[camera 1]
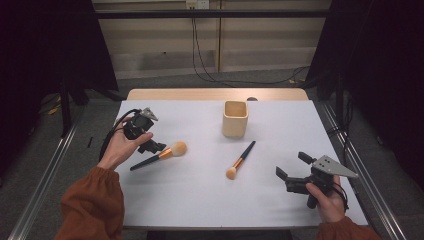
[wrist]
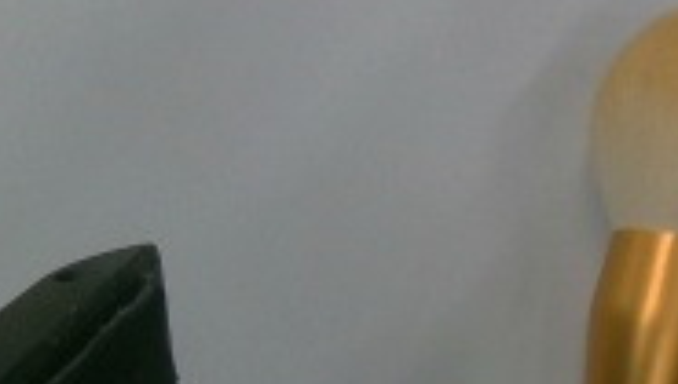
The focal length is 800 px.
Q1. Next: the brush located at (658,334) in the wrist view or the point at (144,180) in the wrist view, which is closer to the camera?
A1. brush located at (658,334) in the wrist view

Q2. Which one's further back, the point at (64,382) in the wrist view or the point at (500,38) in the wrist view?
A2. point at (500,38) in the wrist view

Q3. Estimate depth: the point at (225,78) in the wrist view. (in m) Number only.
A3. 0.206

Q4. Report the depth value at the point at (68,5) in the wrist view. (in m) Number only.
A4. 0.222

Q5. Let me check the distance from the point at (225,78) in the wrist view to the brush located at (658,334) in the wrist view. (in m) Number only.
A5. 0.122

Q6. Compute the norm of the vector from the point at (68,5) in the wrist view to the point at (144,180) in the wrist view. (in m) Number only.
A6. 0.056

